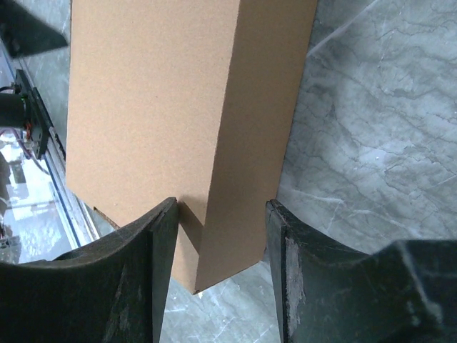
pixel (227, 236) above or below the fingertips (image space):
below
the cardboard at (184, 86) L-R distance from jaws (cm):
2.1 left
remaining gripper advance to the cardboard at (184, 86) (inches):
1.5
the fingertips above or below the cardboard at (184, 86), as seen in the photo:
below
